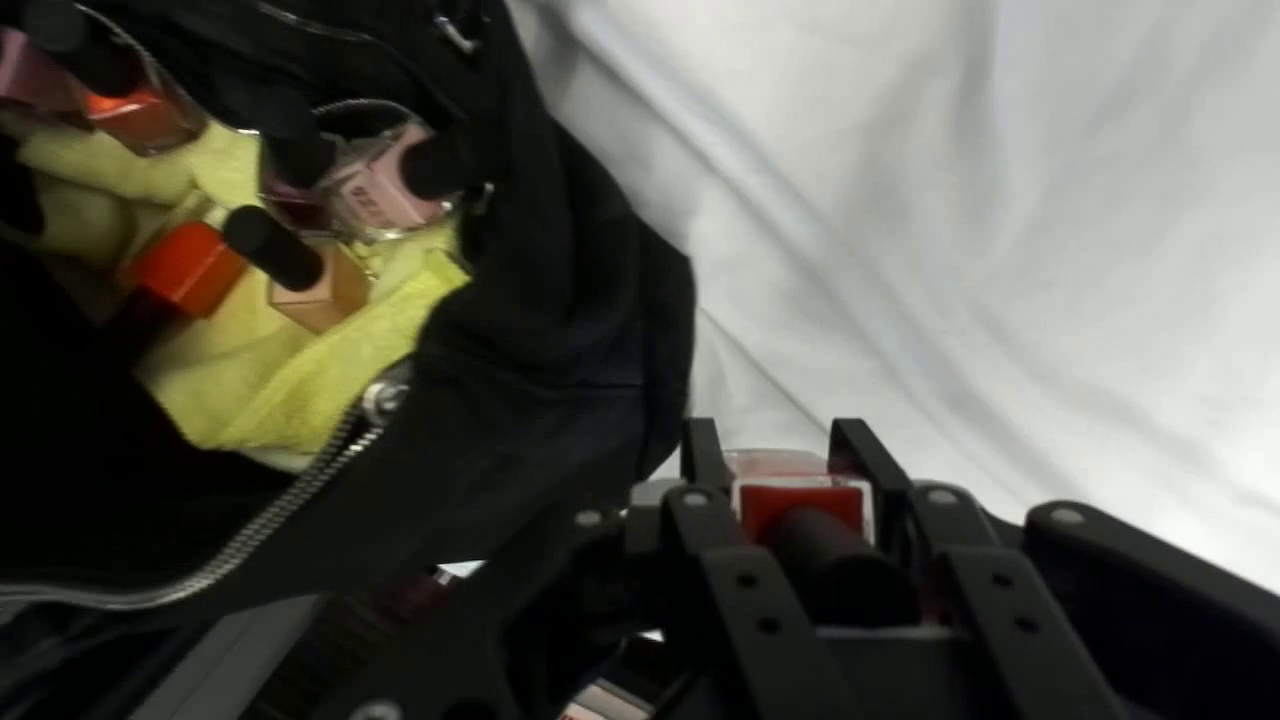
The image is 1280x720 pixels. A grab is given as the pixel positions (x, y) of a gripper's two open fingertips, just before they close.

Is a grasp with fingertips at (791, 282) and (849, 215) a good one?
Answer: Yes

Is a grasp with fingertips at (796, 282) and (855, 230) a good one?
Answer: Yes

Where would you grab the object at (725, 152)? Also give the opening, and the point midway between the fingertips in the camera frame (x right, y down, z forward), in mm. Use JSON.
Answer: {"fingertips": [[777, 322], [857, 166]], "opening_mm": 69, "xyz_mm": [70, -47, 297]}

